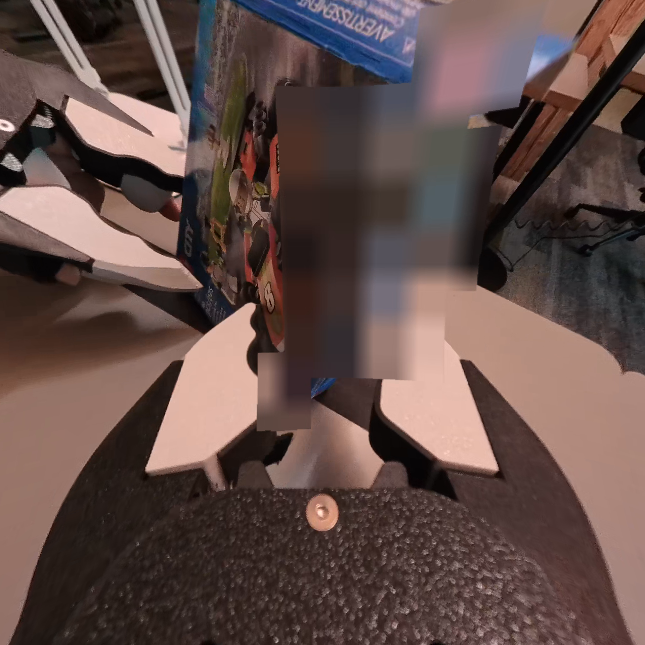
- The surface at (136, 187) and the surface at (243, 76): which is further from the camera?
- the surface at (136, 187)
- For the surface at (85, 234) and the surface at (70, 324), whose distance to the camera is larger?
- the surface at (70, 324)
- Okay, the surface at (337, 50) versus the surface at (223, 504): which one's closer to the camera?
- the surface at (223, 504)
